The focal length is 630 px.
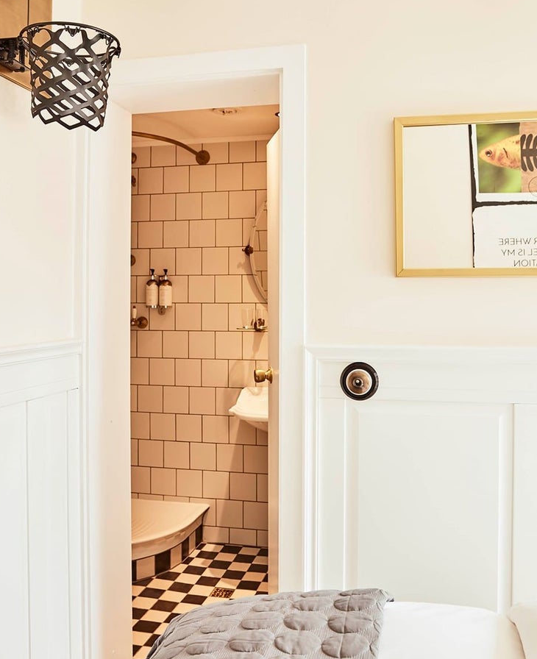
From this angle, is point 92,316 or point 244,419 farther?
point 244,419

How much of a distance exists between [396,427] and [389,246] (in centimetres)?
54

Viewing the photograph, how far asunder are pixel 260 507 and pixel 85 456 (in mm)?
1825

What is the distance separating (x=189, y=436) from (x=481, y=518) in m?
2.23

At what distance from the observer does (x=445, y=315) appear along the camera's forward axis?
72.8 inches

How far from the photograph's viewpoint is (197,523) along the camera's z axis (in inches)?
142

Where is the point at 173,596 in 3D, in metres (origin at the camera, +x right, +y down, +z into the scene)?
(-0.47, 1.31, 3.05)

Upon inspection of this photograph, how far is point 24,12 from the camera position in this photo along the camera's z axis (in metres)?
1.70

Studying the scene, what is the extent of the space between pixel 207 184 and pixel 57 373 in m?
2.09

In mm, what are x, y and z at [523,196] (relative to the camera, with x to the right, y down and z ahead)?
(720, -374, 1799)

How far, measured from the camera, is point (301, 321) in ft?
6.31

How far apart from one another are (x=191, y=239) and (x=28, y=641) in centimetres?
247

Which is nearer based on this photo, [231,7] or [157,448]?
[231,7]

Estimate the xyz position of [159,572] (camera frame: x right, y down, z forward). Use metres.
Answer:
(-0.58, 1.29, 3.29)

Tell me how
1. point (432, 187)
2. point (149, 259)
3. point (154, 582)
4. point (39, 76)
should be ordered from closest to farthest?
point (39, 76)
point (432, 187)
point (154, 582)
point (149, 259)

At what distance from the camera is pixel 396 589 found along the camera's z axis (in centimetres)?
187

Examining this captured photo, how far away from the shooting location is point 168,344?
12.4 feet

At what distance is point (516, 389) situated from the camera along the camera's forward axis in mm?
1794

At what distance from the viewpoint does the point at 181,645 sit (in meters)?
1.02

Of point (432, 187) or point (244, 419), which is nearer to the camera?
point (432, 187)

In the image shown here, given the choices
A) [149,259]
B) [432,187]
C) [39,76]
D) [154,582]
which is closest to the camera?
[39,76]

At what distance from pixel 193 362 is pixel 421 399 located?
2081 mm

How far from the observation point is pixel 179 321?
3756 mm
